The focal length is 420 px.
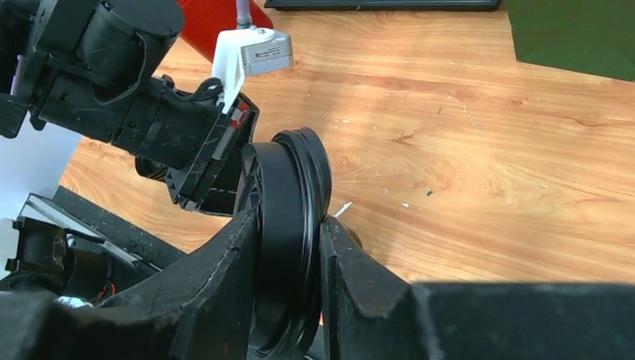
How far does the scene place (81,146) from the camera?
2.430 ft

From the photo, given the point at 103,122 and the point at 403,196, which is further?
the point at 403,196

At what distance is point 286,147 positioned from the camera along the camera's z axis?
0.497 ft

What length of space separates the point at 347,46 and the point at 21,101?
0.370m

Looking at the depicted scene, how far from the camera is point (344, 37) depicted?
52.6 cm

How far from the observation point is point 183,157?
0.318 meters

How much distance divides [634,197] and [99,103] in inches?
15.66

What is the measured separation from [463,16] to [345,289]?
451mm

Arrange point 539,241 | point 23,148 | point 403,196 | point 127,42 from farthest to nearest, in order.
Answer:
point 23,148
point 403,196
point 539,241
point 127,42

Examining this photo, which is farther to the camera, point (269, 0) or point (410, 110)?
point (269, 0)

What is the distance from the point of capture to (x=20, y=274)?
17.84 inches

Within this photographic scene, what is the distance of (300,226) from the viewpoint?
5.29 inches

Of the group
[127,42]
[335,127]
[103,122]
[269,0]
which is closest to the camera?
[127,42]

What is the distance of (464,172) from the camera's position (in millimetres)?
399

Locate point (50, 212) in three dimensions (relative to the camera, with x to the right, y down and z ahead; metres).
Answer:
(-0.464, 0.057, 0.715)

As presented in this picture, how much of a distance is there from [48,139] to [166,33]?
2.211 feet

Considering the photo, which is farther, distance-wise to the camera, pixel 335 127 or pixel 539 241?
pixel 335 127

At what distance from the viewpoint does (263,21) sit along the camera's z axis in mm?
578

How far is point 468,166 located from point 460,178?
13mm

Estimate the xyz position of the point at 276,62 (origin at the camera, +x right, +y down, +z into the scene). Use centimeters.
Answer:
(-3.1, -9.0, 31.9)

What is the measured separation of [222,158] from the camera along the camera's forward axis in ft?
1.071

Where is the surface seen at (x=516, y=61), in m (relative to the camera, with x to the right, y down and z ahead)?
(0.193, -0.115, 0.411)

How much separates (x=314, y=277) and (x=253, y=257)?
20 millimetres
